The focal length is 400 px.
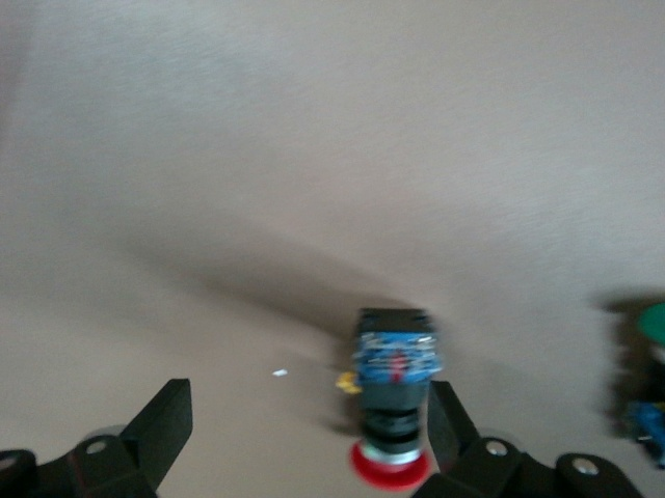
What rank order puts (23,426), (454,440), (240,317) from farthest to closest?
(23,426) → (240,317) → (454,440)

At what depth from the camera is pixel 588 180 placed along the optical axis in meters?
0.17

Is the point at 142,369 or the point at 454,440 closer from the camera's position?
the point at 454,440

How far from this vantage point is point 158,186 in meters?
0.19

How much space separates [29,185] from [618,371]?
29.9 centimetres

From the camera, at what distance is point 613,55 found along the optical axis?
0.16 m

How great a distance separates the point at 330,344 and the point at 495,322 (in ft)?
0.27

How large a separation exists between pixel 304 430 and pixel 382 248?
10.7 centimetres

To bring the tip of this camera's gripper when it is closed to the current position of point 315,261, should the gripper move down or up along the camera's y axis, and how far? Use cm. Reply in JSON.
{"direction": "up", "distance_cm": 5.8}

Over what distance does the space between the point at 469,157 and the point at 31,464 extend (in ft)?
0.59

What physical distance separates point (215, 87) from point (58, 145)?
0.08 m

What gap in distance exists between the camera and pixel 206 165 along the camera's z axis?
0.598ft

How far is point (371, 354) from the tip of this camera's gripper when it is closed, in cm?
3.4

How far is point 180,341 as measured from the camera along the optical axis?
204 millimetres

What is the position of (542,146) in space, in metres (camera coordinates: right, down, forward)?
(0.090, -0.046, 0.173)

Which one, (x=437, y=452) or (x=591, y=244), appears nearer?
(x=437, y=452)

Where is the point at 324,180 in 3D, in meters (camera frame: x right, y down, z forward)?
(-0.005, -0.033, 0.181)

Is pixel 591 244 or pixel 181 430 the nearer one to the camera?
pixel 181 430

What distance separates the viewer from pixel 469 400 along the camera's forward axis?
0.21 metres

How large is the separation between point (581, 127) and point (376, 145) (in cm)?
8.7

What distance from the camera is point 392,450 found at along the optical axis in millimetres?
184

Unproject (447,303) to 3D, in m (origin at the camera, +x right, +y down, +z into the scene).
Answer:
(0.054, 0.024, 0.193)

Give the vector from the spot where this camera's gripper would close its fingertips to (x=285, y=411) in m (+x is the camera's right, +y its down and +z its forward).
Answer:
(-0.016, 0.021, 0.048)

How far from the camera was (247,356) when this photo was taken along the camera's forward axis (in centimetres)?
20.5

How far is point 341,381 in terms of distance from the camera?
7.82 inches

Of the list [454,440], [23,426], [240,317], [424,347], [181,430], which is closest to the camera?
[454,440]

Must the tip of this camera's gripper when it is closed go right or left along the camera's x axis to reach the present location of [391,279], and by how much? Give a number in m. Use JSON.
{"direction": "right", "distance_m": 0.037}
